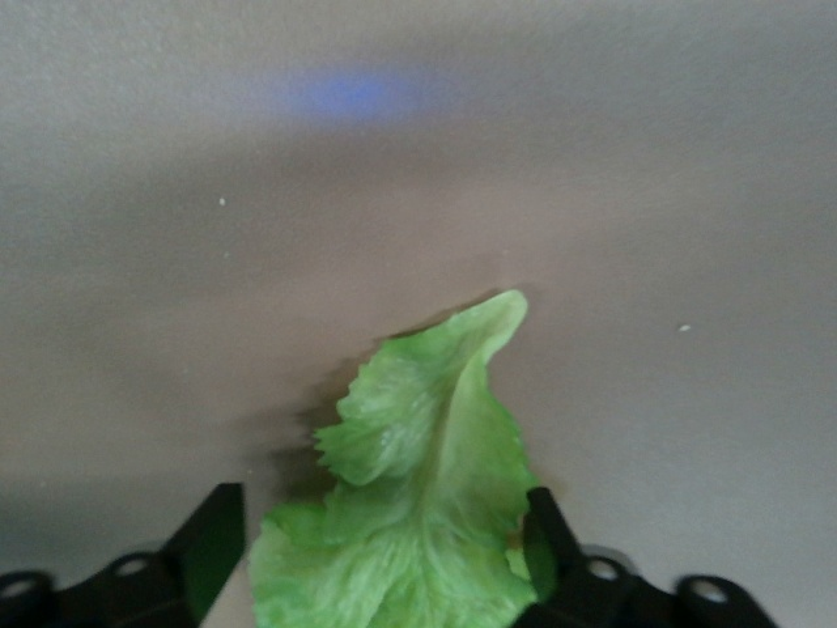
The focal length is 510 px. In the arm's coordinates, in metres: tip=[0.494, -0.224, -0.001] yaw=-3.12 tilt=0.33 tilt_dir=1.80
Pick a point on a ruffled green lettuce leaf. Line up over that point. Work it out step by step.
Ruffled green lettuce leaf: pixel (419, 496)
Going straight down, the gripper lands at: (388, 500)
Gap right in the picture: about 0.009 m
Gap up in the picture: about 0.009 m
Picture right, in the arm's axes = (cos(yaw), sin(yaw)) = (cos(-3.12), sin(-3.12)) = (-1.000, -0.022)
Picture up, in the arm's axes = (-sin(yaw), cos(yaw)) = (0.022, -1.000)
Move = gap right * picture right + gap up * picture up = 0.009 * (-1.000, -0.022) + 0.009 * (0.022, -1.000) = (-0.009, -0.009) m
Target = tip + move = (0.494, -0.224) + (-0.009, -0.009) = (0.485, -0.233) m
Distance to move = sqrt((-0.009)^2 + (-0.009)^2) = 0.013 m
Already lined up (within 0.02 m)? 0.013 < 0.02, so yes
